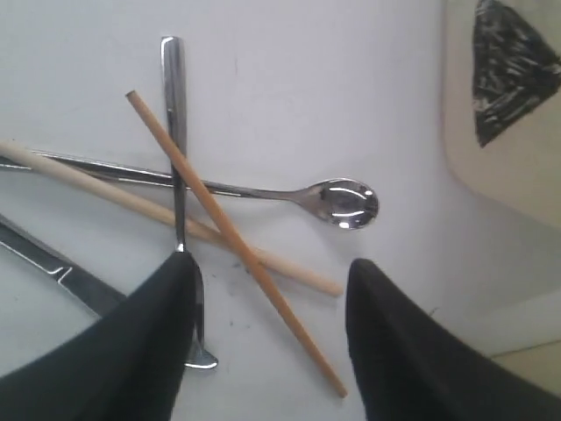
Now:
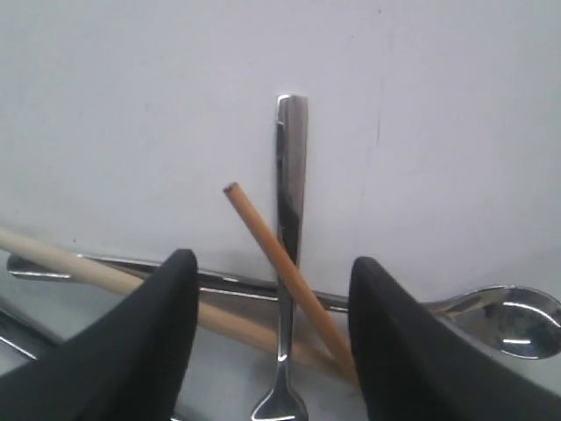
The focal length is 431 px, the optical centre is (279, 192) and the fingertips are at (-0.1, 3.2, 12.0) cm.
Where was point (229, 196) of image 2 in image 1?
[129, 98]
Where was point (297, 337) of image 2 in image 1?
[190, 214]
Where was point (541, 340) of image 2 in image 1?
[356, 213]
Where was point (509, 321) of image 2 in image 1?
[336, 201]
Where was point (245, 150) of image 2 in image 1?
[140, 76]
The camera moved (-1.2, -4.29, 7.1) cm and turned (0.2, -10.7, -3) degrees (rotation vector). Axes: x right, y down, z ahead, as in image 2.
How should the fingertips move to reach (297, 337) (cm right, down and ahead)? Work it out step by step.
Match in image 1: (190, 214)
Lens distortion: small
With the camera's turn undone = (190, 214) rotated by (-0.2, 10.7, 3) degrees = (271, 213)
Shift in y = 213 − 337 = -124 px
Pixels from centre = 213 − 192 = 21 px
Depth = (focal length × move down − pixels from centre × move ahead) ÷ shift = (431 × (-4.29) − 21 × 7.1) ÷ (-124) = (-1848.99 − 149.1) ÷ (-124) = -1998.09 ÷ (-124) = 16.1 cm
Right of the camera = (x − centre x) × depth ÷ focal length = (297 − 279) × 16.1 ÷ 431 = 0.7 cm
Down from the camera = (y − centre y) × depth ÷ focal length = (337 − 192) × 16.1 ÷ 431 = 5.4 cm
From the fingertips = (right, down, depth) − fingertips = (0.7, 5.4, 16.1) − (-0.1, 3.2, 12.0) = (0.8, 2.2, 4.1) cm
Between the fingers? no
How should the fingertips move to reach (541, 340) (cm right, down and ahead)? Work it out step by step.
Match in image 1: (356, 213)
Lens distortion: small
With the camera's turn undone = (356, 213) rotated by (-0.2, 10.7, 3) degrees = (442, 222)
Shift in y = 222 − 340 = -118 px
Pixels from centre = 222 − 192 = 30 px
Depth = (focal length × move down − pixels from centre × move ahead) ÷ shift = (431 × (-4.29) − 30 × 7.1) ÷ (-118) = (-1848.99 − 213) ÷ (-118) = -2061.99 ÷ (-118) = 17.5 cm
Right of the camera ≈ 10.5 cm
Down from the camera ≈ 5.9 cm
From the fingertips = (right, down, depth) − fingertips = (10.5, 5.9, 17.5) − (-0.1, 3.2, 12.0) = (10.6, 2.7, 5.5) cm
Between the fingers? no
